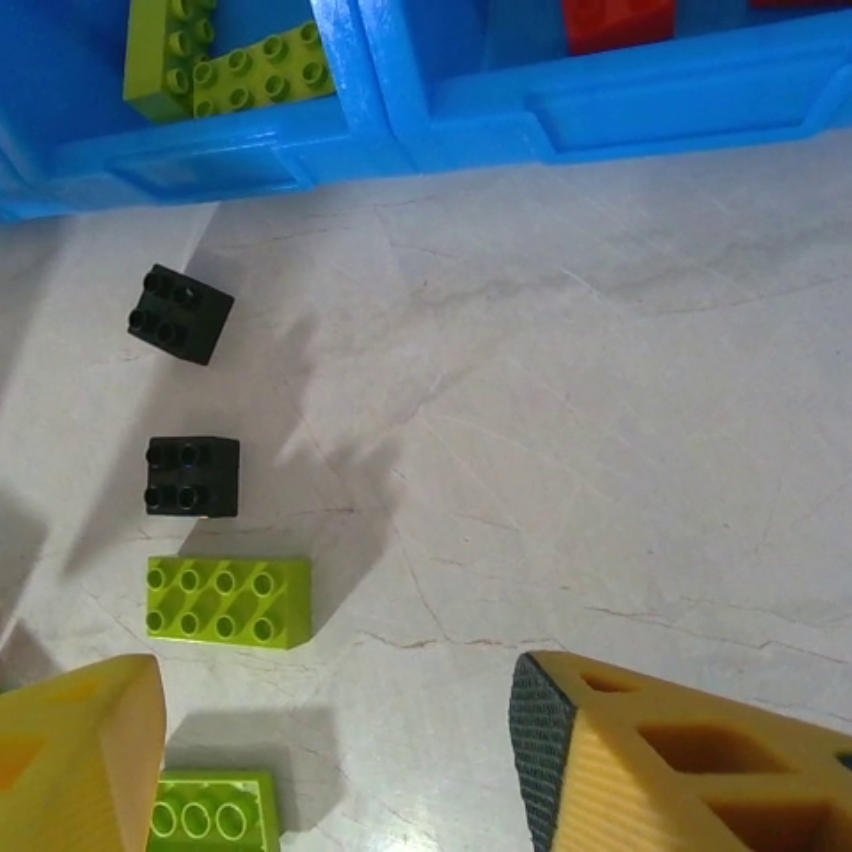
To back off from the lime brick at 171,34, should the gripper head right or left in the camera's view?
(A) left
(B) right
(B)
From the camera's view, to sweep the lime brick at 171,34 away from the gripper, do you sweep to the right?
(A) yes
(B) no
(B)
